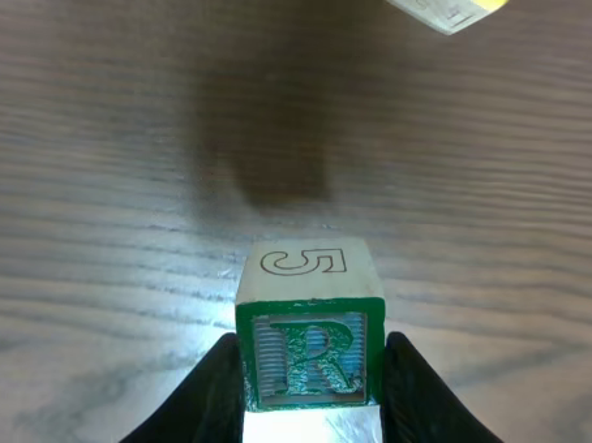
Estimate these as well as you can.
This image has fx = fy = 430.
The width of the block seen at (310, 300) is 3.0 cm.
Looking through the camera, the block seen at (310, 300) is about 8.4 cm away.
